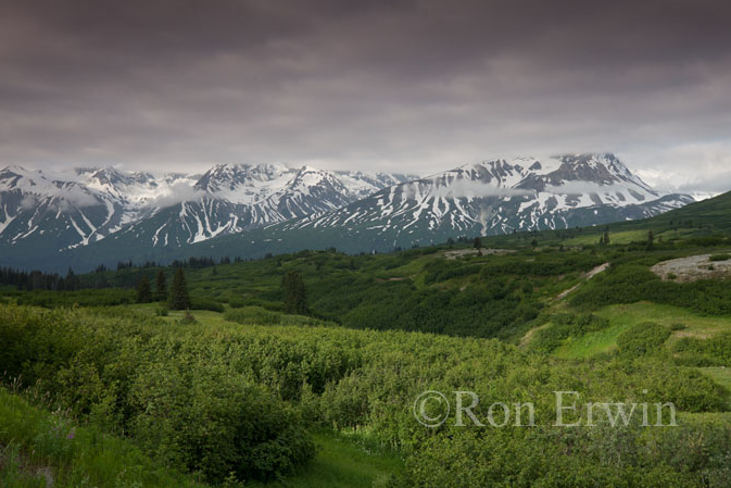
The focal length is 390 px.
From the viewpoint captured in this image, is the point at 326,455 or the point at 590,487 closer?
the point at 590,487

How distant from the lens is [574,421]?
47.3ft

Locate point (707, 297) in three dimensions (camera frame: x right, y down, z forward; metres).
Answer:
(38.36, 5.99, 43.86)

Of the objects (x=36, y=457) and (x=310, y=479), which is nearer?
(x=36, y=457)

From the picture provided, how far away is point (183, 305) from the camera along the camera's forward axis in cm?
6835

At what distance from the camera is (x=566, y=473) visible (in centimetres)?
1013

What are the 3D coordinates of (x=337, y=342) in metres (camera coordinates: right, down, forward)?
(-2.41, 8.41, 33.19)

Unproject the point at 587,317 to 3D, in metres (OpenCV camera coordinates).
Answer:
(28.05, 9.38, 49.53)

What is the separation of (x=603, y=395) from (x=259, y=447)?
49.9 feet

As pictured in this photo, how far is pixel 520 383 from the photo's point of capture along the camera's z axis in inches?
815

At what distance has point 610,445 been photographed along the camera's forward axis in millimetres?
11253

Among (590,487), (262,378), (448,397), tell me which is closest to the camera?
(590,487)

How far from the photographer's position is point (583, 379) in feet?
68.9

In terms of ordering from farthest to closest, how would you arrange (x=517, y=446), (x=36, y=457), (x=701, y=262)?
(x=701, y=262) > (x=517, y=446) > (x=36, y=457)

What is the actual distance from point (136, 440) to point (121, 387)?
3.65 m

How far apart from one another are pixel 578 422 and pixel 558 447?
2.37 m

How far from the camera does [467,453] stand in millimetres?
11718

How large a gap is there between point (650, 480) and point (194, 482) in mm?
10881

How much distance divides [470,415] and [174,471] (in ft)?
36.4

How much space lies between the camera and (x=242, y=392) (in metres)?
12.6

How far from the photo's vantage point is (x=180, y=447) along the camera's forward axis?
32.1 ft

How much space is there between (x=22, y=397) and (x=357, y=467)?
420 inches

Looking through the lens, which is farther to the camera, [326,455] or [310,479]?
[326,455]
